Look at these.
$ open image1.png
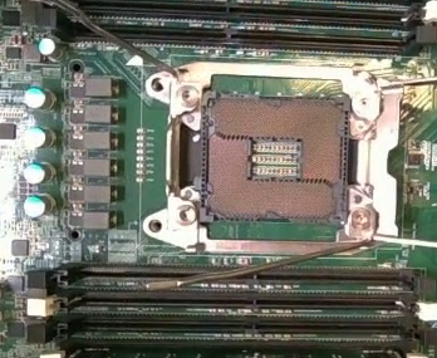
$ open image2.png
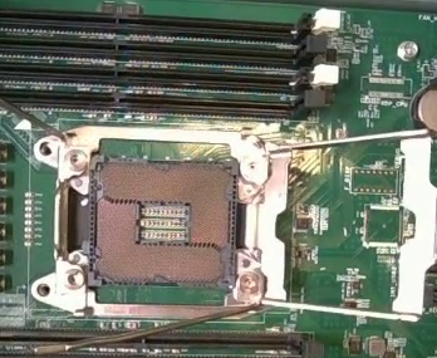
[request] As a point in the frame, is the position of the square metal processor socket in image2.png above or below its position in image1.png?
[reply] below
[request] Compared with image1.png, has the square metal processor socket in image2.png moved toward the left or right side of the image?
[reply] left
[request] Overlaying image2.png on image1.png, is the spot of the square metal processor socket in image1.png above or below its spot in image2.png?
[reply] above
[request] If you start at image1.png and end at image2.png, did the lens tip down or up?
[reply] up
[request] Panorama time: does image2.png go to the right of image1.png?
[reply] yes
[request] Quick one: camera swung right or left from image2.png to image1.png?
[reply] left
